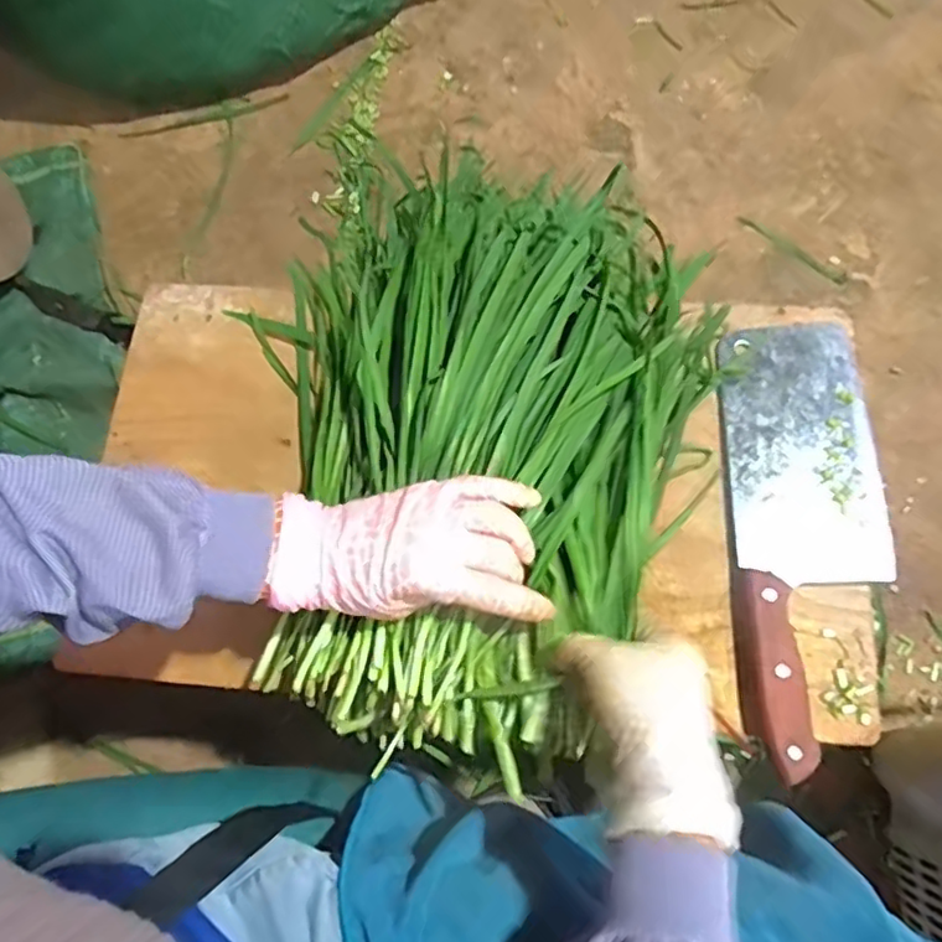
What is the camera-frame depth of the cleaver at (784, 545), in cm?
46.7
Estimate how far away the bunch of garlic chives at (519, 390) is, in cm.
47.9
